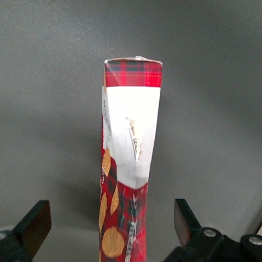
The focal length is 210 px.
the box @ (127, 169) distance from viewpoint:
6 inches.
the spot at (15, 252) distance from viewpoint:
3 inches.
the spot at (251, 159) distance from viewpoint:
11 inches.
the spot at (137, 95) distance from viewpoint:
6 inches.
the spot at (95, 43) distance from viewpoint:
9 inches.
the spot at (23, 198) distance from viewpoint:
10 inches.
